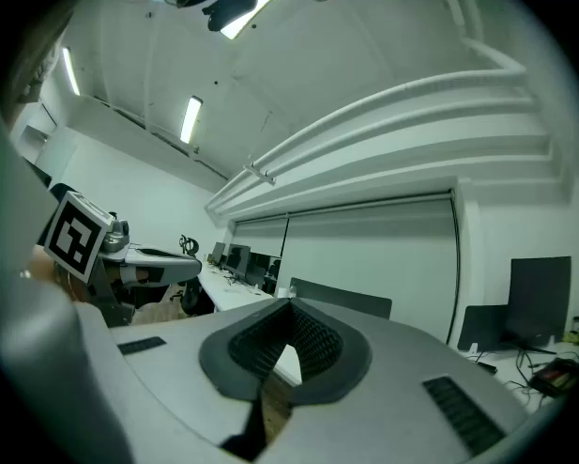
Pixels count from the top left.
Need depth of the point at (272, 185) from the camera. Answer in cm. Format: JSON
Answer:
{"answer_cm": 165.8}
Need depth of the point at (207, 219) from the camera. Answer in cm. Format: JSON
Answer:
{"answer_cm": 347.5}
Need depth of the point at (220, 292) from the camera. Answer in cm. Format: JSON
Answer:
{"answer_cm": 113.4}
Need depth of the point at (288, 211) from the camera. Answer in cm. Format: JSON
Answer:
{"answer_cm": 192.7}
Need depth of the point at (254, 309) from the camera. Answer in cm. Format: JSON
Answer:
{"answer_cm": 8.8}
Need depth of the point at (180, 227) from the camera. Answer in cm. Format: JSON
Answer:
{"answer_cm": 293.6}
